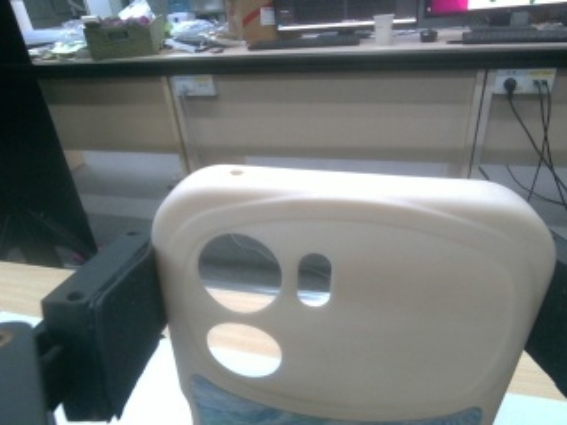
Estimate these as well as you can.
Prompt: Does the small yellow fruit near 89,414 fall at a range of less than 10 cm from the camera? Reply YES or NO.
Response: No small yellow fruit in this image

Prompt: Locate a cream phone case with one point.
Response: 357,293

